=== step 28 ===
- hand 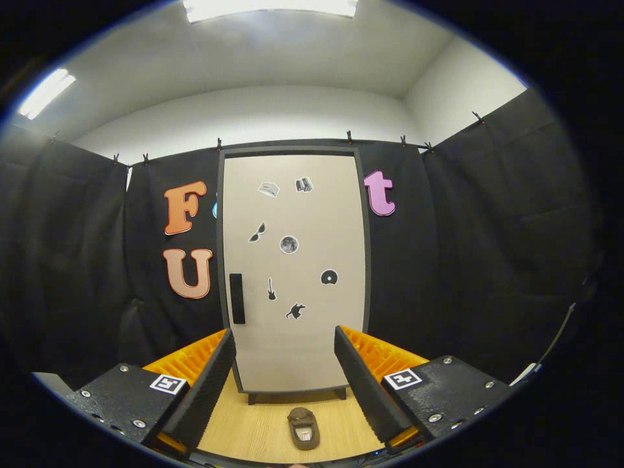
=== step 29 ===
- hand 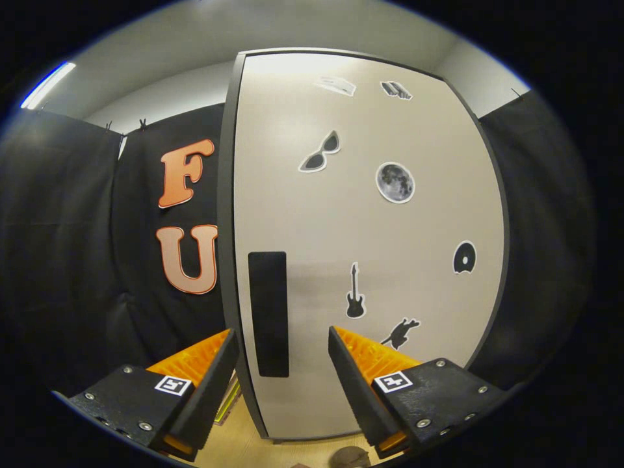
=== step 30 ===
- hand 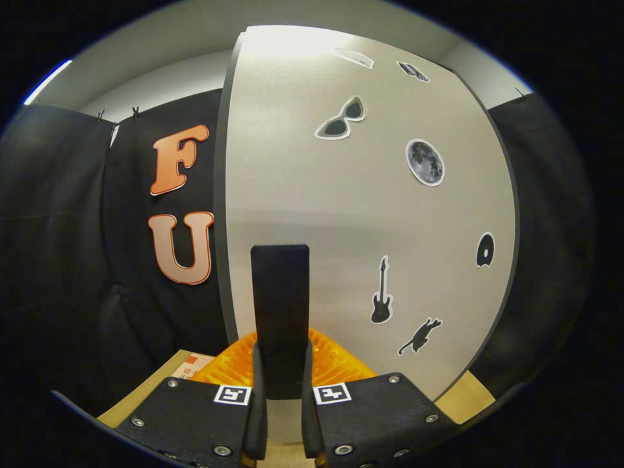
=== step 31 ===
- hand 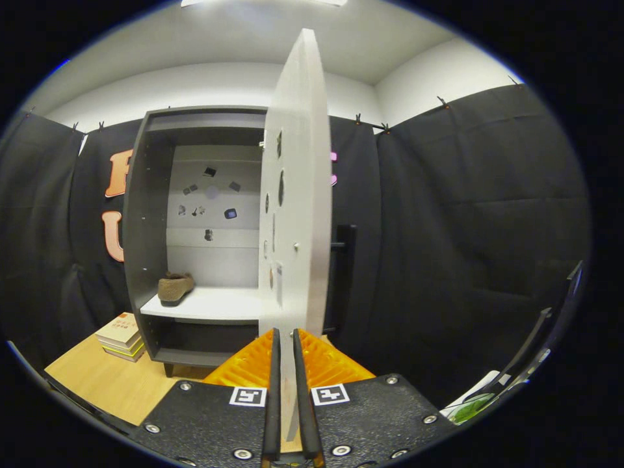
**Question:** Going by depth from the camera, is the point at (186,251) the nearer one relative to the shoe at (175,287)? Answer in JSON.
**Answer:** {"estimate": false}

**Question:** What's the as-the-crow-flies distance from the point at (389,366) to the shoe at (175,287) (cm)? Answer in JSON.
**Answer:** {"estimate_cm": 116.7}

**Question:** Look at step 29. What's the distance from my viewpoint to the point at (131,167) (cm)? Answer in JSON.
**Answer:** {"estimate_cm": 69.2}

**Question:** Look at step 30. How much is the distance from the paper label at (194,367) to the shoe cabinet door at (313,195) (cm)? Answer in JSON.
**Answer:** {"estimate_cm": 62.2}

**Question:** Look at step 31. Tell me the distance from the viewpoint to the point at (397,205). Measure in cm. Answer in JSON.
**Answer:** {"estimate_cm": 105.7}

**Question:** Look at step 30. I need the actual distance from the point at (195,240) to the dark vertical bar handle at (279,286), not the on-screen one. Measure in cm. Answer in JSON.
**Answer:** {"estimate_cm": 62.7}

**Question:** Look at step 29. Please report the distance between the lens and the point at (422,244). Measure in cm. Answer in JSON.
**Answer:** {"estimate_cm": 18.7}

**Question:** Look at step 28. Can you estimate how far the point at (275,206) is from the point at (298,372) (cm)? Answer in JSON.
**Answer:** {"estimate_cm": 49.8}

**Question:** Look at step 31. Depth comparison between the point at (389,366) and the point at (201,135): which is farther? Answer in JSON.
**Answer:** {"estimate": "point at (389,366)"}

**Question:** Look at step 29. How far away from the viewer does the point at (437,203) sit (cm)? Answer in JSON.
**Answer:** {"estimate_cm": 18.9}

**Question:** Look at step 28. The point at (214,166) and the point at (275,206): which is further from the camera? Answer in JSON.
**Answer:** {"estimate": "point at (214,166)"}

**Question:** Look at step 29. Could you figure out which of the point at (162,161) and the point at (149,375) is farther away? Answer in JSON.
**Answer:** {"estimate": "point at (162,161)"}

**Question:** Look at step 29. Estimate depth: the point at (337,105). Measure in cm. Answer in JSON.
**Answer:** {"estimate_cm": 18.7}

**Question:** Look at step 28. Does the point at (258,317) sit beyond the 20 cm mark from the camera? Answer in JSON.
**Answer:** {"estimate": true}

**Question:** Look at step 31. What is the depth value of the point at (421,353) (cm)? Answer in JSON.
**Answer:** {"estimate_cm": 79.1}

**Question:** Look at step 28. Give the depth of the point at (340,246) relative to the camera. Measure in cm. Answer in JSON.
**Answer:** {"estimate_cm": 48.8}

